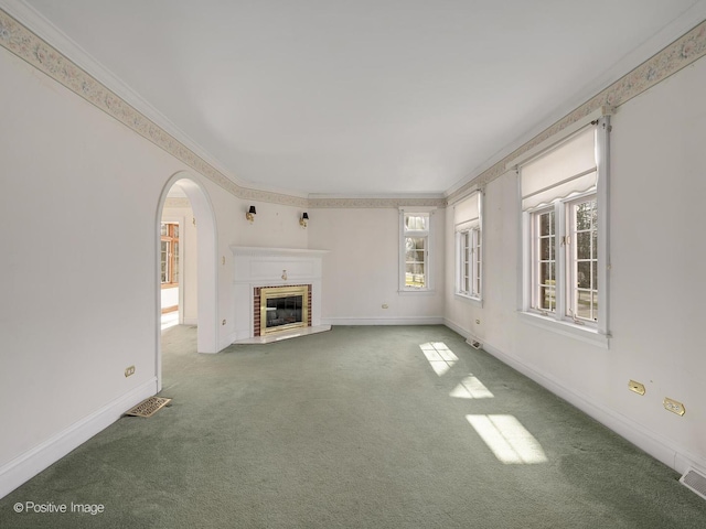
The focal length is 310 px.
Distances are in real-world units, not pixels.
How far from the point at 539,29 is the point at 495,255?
9.09 feet

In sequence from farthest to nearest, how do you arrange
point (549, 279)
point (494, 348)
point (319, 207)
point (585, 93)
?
1. point (319, 207)
2. point (494, 348)
3. point (549, 279)
4. point (585, 93)

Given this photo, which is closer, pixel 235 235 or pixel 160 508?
pixel 160 508

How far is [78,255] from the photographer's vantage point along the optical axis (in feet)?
7.14

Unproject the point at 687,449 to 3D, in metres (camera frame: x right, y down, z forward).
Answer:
(2.01, 1.11, 1.88)

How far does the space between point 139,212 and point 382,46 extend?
2.42 metres

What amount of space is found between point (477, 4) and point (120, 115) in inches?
107

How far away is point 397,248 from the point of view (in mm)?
6402

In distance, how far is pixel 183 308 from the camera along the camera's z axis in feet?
20.8

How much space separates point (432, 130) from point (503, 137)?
2.89ft

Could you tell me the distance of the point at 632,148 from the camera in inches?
86.7

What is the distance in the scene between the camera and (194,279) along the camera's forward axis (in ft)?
20.9

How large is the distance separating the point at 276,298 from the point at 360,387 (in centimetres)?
294

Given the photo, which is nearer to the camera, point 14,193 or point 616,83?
point 14,193

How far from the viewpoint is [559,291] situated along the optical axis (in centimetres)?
304

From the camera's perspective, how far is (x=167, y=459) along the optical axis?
2.05m

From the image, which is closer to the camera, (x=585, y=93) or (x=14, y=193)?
(x=14, y=193)

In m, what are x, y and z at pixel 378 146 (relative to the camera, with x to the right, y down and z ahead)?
(0.32, -1.45, 3.82)

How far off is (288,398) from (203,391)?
2.93ft

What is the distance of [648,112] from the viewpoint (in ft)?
6.89

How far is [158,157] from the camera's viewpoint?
10.0 ft

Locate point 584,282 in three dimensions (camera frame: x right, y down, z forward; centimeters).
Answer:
(211, 17, 286)

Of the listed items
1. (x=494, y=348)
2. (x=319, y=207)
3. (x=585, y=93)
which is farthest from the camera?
(x=319, y=207)
